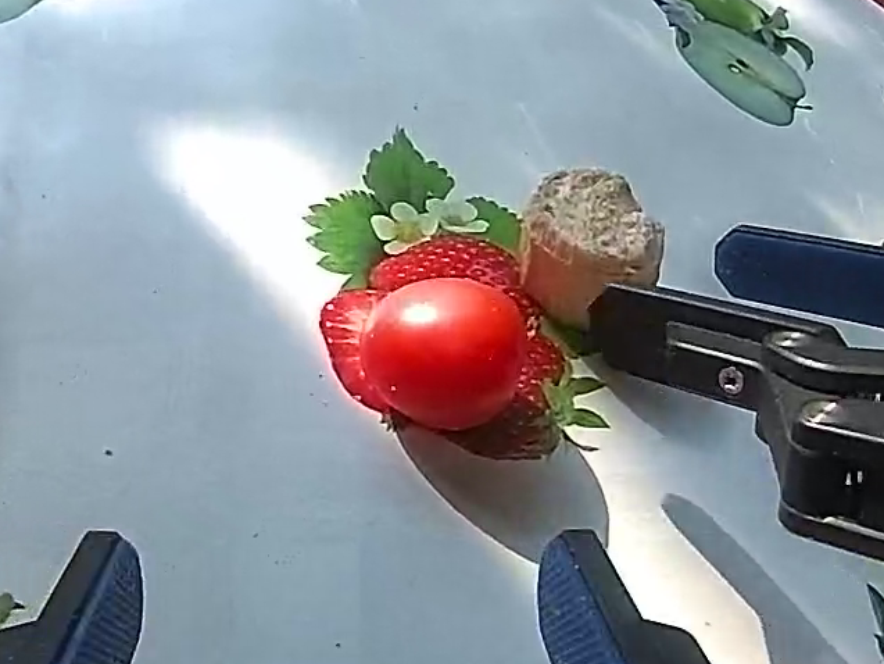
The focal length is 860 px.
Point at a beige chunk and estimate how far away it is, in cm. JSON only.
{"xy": [584, 234], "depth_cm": 18.9}
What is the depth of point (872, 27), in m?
0.345
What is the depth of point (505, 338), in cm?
17.1
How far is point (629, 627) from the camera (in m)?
0.091
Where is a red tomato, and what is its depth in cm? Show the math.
Pixel: (446, 346)
Opposite edges: (367, 332), (517, 371)
Size in the image = sqrt((517 - 367)^2 + (371 - 332)^2) = 155 px
Real size: about 3.1 cm
Distance = focal length * real size / size in the image = 860 * 3.1 / 155 = 17.2 cm
